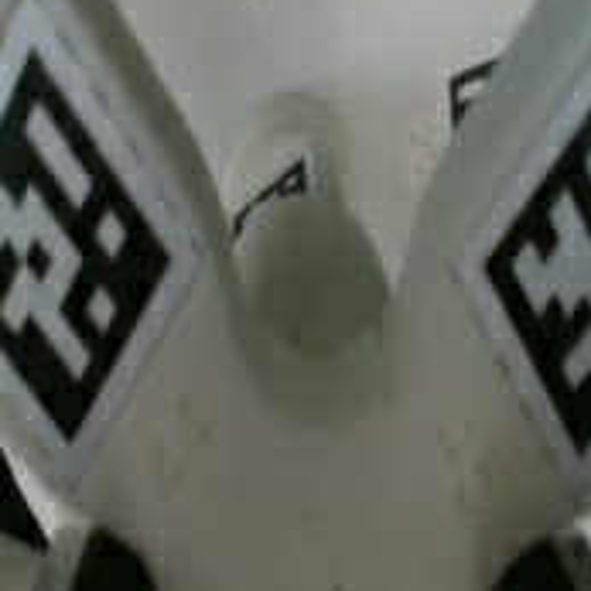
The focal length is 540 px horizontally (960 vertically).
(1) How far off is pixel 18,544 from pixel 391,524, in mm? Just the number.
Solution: 176
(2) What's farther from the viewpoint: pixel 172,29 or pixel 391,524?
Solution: pixel 172,29
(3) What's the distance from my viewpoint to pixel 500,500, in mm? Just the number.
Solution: 64
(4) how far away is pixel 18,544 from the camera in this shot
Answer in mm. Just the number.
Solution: 195
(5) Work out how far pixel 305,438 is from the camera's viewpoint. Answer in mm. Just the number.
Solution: 61
